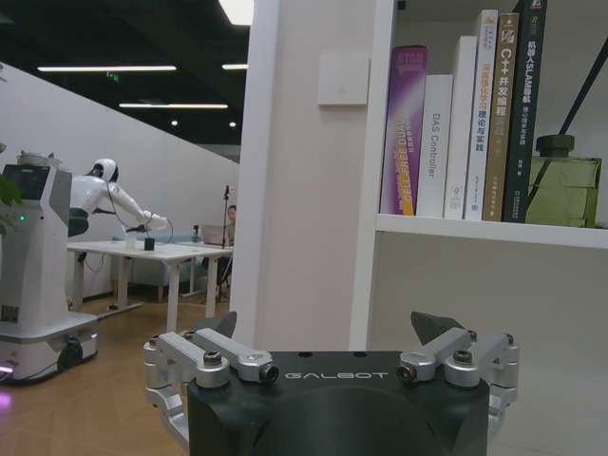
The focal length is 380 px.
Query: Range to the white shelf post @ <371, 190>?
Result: 388 mm
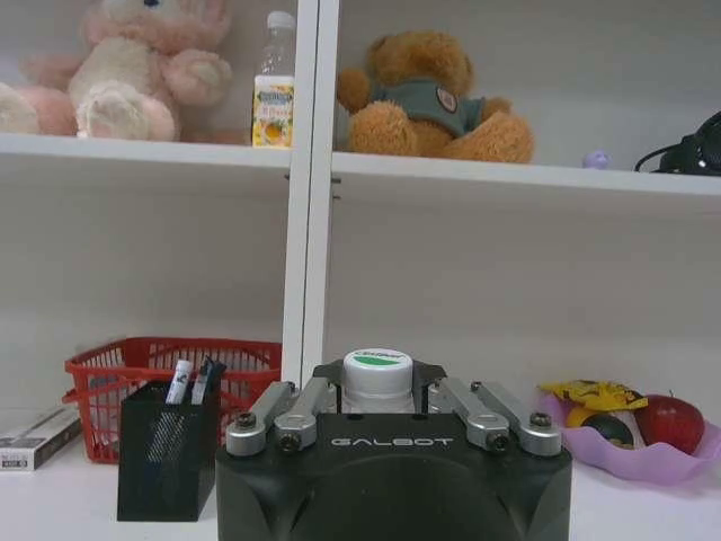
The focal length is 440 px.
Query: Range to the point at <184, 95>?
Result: 511 mm
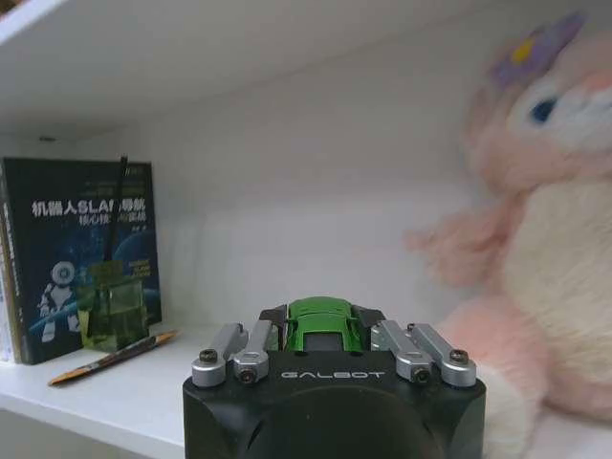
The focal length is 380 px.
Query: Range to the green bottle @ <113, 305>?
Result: 454 mm
